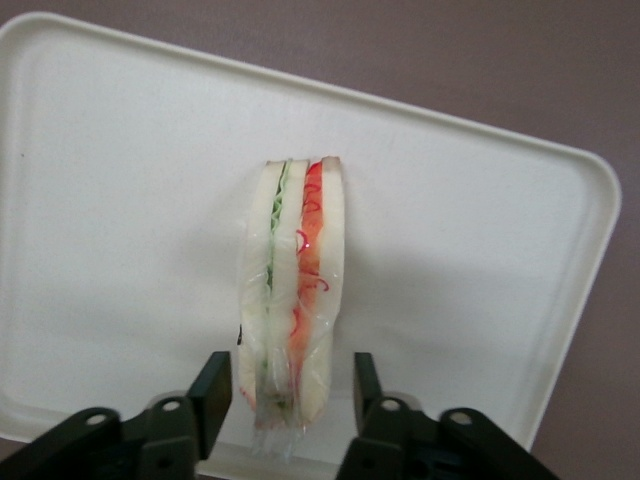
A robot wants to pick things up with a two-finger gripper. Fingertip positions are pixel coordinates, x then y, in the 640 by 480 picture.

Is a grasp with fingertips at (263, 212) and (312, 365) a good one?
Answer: No

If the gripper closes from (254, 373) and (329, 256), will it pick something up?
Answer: No

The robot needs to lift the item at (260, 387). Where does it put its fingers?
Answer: [[218, 287], [361, 296]]

